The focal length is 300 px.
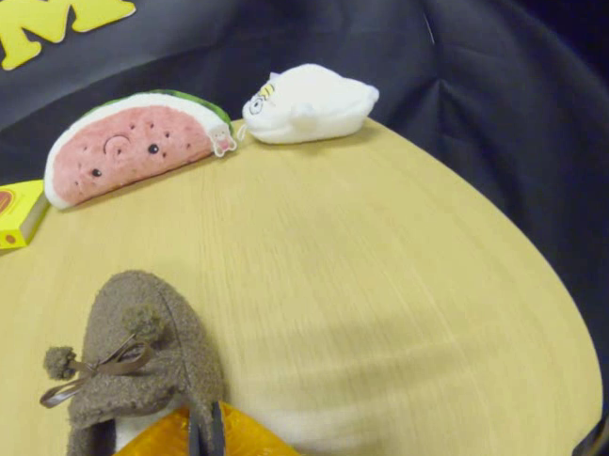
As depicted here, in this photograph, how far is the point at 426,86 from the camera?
0.701 m

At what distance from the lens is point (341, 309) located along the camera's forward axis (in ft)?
0.655

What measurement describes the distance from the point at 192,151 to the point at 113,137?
4.51 inches

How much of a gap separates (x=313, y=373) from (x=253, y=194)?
22.8cm

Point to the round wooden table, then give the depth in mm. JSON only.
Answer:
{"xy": [362, 304], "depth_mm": 202}

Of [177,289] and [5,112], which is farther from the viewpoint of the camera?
[5,112]

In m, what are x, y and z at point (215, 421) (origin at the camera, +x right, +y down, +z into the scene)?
(-0.033, 0.094, 0.099)

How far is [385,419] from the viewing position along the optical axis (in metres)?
0.133

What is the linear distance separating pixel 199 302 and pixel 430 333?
0.560 ft

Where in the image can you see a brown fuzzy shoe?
(140, 351)

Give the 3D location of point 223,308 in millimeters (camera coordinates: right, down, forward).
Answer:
(-57, 67, 206)

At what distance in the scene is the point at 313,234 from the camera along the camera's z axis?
265 mm

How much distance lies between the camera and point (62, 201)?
1.162ft

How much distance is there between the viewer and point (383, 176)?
1.114ft

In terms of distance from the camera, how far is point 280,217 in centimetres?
28.9

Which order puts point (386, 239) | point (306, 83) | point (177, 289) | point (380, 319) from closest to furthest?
point (380, 319), point (177, 289), point (386, 239), point (306, 83)

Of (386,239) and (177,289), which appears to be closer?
(177,289)

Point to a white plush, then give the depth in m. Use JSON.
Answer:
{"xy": [311, 103], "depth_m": 0.365}

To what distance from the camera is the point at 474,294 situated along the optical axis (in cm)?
19.8

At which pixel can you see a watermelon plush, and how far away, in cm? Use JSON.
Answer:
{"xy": [132, 149], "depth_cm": 35.0}

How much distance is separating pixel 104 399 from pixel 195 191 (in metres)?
0.302
